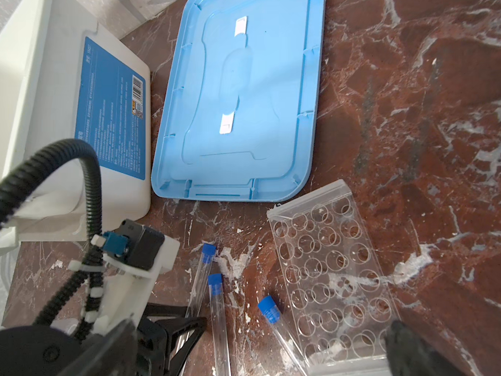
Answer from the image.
<question>To bring the white bin at <55, 56> to the lid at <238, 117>, should the robot move it toward the left or the right side of the image?</question>
<answer>Right.</answer>
<question>If the tube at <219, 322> stays put, which way does the white bin at <55, 56> go to reach it, right or left?</question>
<answer>Right.</answer>
<question>Ignoring horizontal offset, is the blue label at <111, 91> down or up from the tube in the frame?</question>
<answer>Up.</answer>
<question>Quick question: up or down in the image to get the gripper closer to the lid?</question>
<answer>Up.</answer>
<question>Keeping the tube where it is, which way must the blue label be moved to reach it, right or left?</question>
<answer>Right.</answer>
<question>In the image, should the white bin at <55, 56> move up or down to reach the lid?</question>
<answer>Down.</answer>
